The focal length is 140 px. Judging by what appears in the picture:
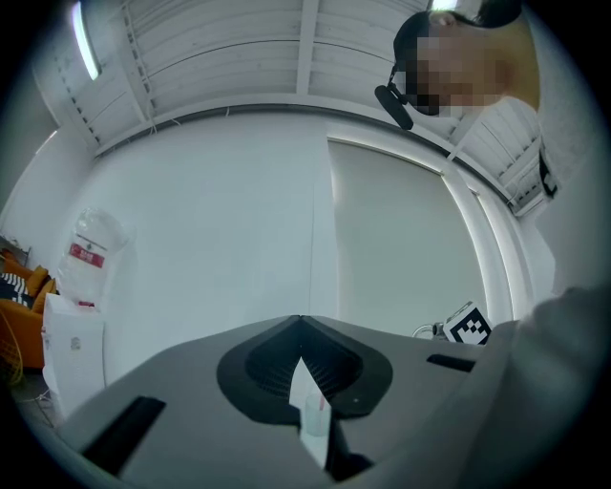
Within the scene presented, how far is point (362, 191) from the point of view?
935mm

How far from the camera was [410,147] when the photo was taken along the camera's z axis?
1.130 metres

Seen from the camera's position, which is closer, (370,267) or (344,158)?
(370,267)

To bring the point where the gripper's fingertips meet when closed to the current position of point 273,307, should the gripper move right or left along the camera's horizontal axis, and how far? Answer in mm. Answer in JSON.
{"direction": "left", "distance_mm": 108}

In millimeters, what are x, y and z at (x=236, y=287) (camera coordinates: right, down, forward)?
(-234, 152, 462)

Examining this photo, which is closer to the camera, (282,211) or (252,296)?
(252,296)

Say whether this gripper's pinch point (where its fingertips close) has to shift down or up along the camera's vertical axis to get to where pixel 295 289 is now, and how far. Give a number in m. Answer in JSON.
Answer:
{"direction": "down", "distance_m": 0.103}

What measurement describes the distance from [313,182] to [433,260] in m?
0.927

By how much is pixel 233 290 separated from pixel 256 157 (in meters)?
0.765

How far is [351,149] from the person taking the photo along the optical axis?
1.173 meters

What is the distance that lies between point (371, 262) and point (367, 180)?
2.139 feet

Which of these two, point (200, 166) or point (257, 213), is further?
point (200, 166)

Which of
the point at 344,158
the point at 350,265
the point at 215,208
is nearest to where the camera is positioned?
the point at 215,208

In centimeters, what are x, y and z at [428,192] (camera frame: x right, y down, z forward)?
(117.6, -49.1, 106.2)

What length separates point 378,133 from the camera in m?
1.093

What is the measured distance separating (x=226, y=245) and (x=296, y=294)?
326 millimetres

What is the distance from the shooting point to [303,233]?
57.5 centimetres

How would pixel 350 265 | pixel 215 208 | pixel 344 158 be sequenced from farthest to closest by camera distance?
pixel 344 158 > pixel 350 265 > pixel 215 208

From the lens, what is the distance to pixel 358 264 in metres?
0.709

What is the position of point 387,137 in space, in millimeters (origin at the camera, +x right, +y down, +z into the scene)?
(818, -1053, 1096)

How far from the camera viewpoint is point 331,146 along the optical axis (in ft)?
3.787

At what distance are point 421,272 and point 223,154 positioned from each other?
145.3cm

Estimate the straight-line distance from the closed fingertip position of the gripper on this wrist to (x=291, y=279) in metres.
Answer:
0.393

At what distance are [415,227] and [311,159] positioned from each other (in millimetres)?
841

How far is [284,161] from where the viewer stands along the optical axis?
769 mm

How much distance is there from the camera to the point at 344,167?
103.2cm

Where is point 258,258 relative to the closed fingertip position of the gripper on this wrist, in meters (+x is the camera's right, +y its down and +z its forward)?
(-0.175, -0.001, 0.405)
